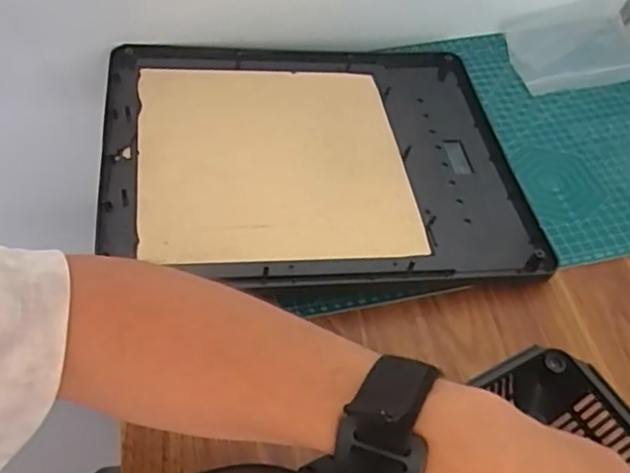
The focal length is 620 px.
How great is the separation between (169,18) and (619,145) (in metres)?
0.433

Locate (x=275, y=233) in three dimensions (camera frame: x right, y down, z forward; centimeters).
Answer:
(-3.1, -0.3, 47.7)

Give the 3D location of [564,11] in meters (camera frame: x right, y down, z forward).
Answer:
(0.273, -0.247, 0.701)

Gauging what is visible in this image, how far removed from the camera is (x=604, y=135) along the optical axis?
1.982 ft

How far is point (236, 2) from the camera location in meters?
0.547

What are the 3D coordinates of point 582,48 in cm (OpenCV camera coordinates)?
(28.0, -19.7, 67.1)

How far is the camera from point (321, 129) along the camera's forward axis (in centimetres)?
55.7

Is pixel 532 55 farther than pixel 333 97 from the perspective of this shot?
Yes

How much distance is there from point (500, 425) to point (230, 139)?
35.6 centimetres

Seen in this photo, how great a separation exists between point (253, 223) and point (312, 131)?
119mm

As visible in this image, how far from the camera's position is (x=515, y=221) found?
20.94 inches

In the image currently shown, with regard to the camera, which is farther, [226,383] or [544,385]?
[544,385]

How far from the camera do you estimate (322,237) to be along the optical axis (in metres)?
0.479

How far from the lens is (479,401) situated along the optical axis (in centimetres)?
25.8

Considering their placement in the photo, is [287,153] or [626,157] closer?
[287,153]

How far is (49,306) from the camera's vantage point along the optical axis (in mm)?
275

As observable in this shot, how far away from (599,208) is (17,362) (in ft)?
1.573

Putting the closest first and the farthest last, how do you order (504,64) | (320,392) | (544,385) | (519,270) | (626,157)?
1. (320,392)
2. (544,385)
3. (519,270)
4. (626,157)
5. (504,64)

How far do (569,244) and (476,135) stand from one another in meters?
0.135

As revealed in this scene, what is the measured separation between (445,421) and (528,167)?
1.258 feet

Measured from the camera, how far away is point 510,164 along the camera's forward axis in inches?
22.78

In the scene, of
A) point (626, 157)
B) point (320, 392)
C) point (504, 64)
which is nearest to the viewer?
point (320, 392)

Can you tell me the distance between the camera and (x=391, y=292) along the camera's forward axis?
1.560 feet
